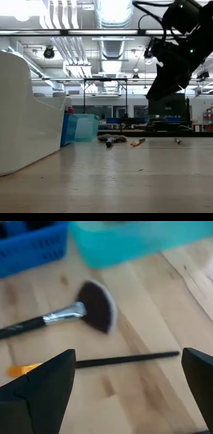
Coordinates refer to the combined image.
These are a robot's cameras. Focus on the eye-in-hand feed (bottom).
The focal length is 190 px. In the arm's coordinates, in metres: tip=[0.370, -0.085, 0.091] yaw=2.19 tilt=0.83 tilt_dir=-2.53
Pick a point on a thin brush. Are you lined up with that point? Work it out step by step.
Thin brush: at (128, 359)
Going straight down, the gripper lands at: (125, 388)
Error right in the picture ≈ 0.004 m
Error up in the picture ≈ 0.029 m
Picture right, in the arm's axes = (cos(yaw), sin(yaw)) = (cos(2.19), sin(2.19)) = (-0.580, 0.814)
Picture up, in the arm's axes = (-sin(yaw), cos(yaw)) = (-0.814, -0.580)
Move = error right × picture right + error up × picture up = 0.004 × (-0.580, 0.814) + 0.029 × (-0.814, -0.580) = (-0.026, -0.014) m
Goal = tip + move = (0.370, -0.085) + (-0.026, -0.014) = (0.344, -0.099) m
Distance to move = √((-0.026)² + (-0.014)²) = 0.030 m
Lined up (within 0.02 m)? 0.030 ≥ 0.02, so no
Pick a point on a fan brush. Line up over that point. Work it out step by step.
Fan brush: at (55, 317)
Going straight down, the gripper lands at: (125, 388)
Error right in the picture ≈ -0.079 m
Error up in the picture ≈ 0.075 m
Picture right, in the arm's axes = (cos(yaw), sin(yaw)) = (cos(2.19), sin(2.19)) = (-0.580, 0.814)
Picture up, in the arm's axes = (-sin(yaw), cos(yaw)) = (-0.814, -0.580)
Move = error right × picture right + error up × picture up = -0.079 × (-0.580, 0.814) + 0.075 × (-0.814, -0.580) = (-0.015, -0.108) m
Goal = tip + move = (0.370, -0.085) + (-0.015, -0.108) = (0.355, -0.193) m
Distance to move = √((-0.015)² + (-0.108)²) = 0.109 m
Already lined up (within 0.02 m)? 0.109 ≥ 0.02, so no
